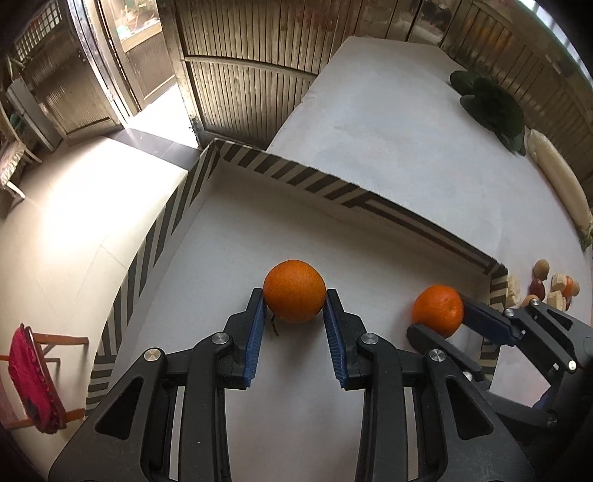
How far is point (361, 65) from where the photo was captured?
0.237 metres

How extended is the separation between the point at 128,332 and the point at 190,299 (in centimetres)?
4.6

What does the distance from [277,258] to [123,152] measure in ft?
5.172

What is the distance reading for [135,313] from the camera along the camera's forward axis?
105 mm

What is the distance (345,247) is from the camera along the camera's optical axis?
14.1cm

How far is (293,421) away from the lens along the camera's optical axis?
104 mm

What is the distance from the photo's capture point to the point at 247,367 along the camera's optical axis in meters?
0.071

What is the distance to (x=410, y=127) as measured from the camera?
0.194 m

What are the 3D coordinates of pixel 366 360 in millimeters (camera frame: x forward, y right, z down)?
(72, 26, 43)

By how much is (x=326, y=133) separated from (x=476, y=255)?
15.2 centimetres

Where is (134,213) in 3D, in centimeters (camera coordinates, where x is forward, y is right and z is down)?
(96.2, -81.5, -14.6)

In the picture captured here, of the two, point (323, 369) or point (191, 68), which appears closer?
point (323, 369)

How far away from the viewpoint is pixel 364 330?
86mm

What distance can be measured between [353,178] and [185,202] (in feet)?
0.390

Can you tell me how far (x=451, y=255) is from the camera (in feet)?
0.417

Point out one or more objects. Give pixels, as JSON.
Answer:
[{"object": "white radish", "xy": [556, 178]}]

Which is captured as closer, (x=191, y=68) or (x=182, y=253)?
(x=182, y=253)
